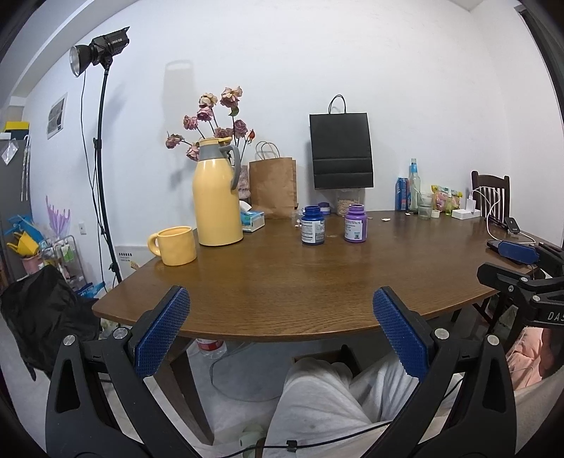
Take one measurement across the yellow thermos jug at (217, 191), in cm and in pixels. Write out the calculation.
Real size ≈ 12.8 cm
Edges: (192, 193), (237, 191)
Apparent size = sqrt((237 - 192)^2 + (193 - 191)^2) = 45 px
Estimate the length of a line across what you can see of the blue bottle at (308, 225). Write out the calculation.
Real size ≈ 6.4 cm
Edges: (300, 226), (324, 224)
Apparent size = sqrt((324 - 300)^2 + (226 - 224)^2) = 24 px
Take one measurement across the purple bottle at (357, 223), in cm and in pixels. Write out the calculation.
Real size ≈ 6.2 cm
Edges: (344, 223), (367, 223)
Apparent size = 367 - 344 = 23 px
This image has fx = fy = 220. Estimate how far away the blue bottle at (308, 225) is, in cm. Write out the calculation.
Depth = focal length * real size / apparent size = 220 * 6.4 / 24 = 58.7 cm
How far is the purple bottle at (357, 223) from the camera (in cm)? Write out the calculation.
Depth = focal length * real size / apparent size = 220 * 6.2 / 23 = 59.3 cm
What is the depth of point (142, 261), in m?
1.130
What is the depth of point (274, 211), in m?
0.924
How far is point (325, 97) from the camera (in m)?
0.885
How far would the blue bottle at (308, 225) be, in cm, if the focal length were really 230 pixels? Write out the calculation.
Depth = focal length * real size / apparent size = 230 * 6.4 / 24 = 61.3 cm
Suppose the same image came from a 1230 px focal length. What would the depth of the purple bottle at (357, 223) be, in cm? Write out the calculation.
Depth = focal length * real size / apparent size = 1230 * 6.2 / 23 = 331.6 cm
